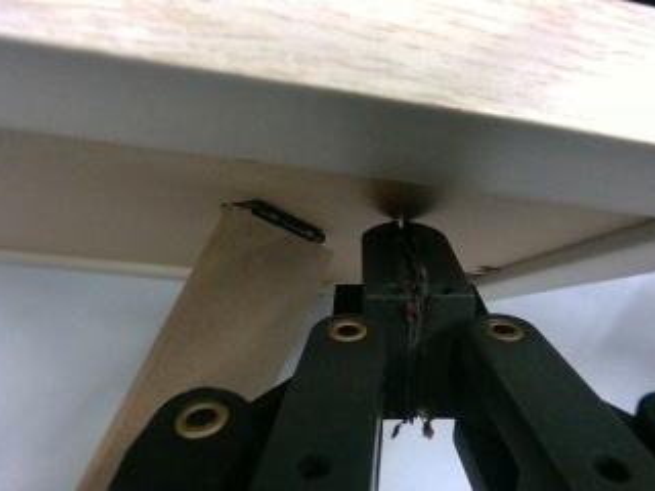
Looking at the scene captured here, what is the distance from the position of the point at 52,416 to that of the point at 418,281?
0.597ft

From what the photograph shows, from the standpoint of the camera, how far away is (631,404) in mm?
226

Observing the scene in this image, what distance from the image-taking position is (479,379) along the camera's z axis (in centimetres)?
6.7

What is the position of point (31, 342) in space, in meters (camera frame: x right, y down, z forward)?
(-0.133, 0.044, 0.209)

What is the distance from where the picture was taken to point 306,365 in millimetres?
66

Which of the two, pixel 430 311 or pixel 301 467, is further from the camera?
pixel 430 311

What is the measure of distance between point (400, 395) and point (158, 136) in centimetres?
6.1

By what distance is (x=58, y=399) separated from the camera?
197mm

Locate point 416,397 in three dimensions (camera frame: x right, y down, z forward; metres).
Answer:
(0.017, 0.029, 0.083)

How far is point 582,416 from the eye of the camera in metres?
0.05

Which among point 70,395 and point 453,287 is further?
point 70,395

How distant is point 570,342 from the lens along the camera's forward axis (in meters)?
0.24

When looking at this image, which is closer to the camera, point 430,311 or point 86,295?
point 430,311

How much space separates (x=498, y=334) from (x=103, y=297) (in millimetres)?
204

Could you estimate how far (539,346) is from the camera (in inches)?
2.67

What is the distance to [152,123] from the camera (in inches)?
2.46

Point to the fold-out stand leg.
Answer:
(232, 328)

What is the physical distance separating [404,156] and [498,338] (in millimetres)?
33
